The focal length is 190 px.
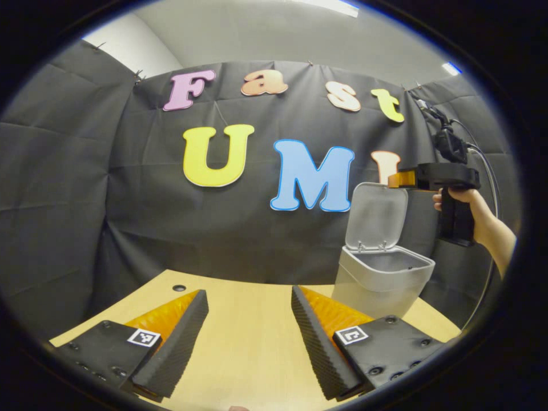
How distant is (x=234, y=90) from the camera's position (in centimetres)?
73.7

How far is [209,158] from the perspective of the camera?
28.97 inches

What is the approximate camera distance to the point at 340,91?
2.490ft

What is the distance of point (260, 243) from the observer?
75.6 centimetres

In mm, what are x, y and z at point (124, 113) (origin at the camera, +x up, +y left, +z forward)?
(650, 856, 683)

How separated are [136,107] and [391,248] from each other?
143.9 cm

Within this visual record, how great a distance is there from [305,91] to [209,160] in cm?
62.9

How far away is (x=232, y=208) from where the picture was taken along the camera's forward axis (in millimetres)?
744

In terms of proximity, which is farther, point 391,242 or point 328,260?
point 328,260

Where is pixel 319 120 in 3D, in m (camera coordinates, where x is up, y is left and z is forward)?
(0.449, -0.229, 0.759)

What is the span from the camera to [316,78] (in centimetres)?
75.7

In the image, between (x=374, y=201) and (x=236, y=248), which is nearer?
(x=374, y=201)

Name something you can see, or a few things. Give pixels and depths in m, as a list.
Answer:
- desktop [248,308]: 0.535 m
- lid [377,216]: 0.487 m

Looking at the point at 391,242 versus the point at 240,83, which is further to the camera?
the point at 240,83

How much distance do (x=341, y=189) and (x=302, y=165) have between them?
0.673ft

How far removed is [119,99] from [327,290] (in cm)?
164.7

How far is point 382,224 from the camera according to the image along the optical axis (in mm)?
495

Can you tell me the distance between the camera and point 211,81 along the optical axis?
2.391 feet
